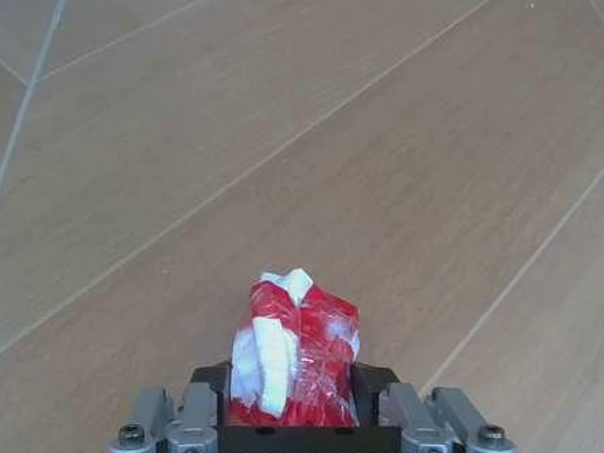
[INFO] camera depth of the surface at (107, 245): 9 inches
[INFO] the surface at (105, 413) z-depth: 8 inches
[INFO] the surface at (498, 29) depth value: 14 inches
